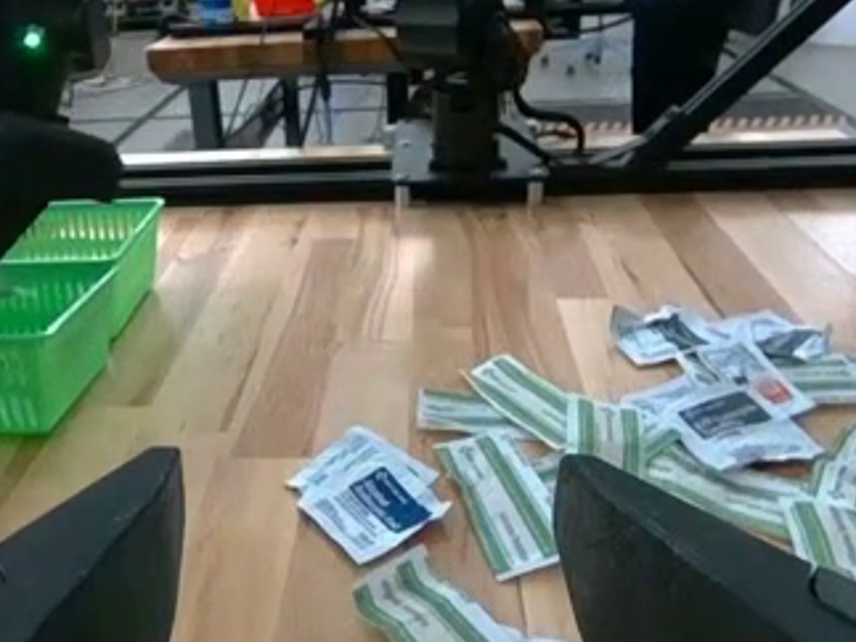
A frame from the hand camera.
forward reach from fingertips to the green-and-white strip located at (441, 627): 6.1 in.
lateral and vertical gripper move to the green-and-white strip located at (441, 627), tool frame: 1.4 in right, 5.5 in down.
